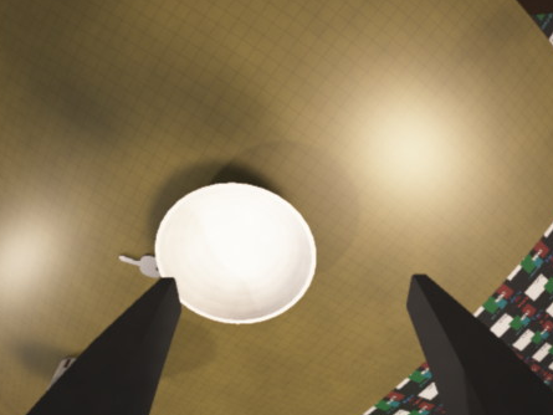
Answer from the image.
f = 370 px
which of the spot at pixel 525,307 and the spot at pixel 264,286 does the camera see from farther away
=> Farther: the spot at pixel 525,307
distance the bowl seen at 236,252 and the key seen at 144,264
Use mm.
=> I get 81 mm.
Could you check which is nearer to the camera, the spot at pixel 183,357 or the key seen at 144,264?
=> The key seen at 144,264 is closest.
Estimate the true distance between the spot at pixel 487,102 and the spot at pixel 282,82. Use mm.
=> Approximately 162 mm.
